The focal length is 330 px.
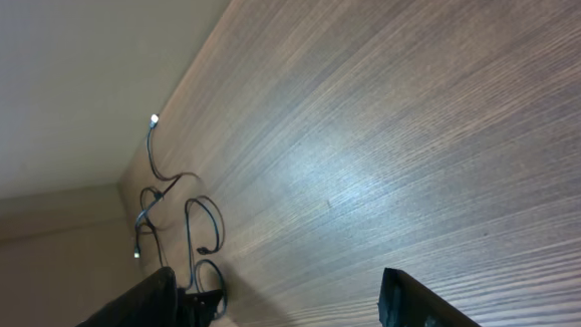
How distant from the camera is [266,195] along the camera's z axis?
539 millimetres

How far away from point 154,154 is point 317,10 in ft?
1.841

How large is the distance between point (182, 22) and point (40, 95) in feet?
0.923

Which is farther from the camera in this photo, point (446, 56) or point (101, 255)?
point (101, 255)

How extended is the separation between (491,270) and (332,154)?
8.60 inches

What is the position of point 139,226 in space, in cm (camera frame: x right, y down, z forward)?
(-43.0, 17.9, 91.5)

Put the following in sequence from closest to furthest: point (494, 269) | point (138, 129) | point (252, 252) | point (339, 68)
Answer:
point (494, 269)
point (339, 68)
point (252, 252)
point (138, 129)

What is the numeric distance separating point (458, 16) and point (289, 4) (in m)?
0.232

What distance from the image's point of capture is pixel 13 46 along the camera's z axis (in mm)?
456

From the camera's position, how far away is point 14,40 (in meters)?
0.447

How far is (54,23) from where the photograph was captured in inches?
17.79

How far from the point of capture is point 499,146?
311mm

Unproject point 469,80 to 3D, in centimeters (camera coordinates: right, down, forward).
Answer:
(17.5, -8.1, 32.1)

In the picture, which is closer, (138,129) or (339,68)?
(339,68)

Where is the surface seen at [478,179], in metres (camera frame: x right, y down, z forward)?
(0.186, 0.015, 0.325)

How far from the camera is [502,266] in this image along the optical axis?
12.59 inches

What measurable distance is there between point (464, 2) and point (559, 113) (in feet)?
0.440

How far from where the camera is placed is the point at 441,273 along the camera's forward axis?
360 millimetres

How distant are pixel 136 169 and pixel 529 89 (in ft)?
2.871

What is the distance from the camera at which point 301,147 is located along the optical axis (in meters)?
0.476

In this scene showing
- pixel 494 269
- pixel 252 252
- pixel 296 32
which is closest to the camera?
pixel 494 269

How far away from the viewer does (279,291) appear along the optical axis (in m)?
0.544

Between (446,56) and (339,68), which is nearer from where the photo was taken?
(446,56)
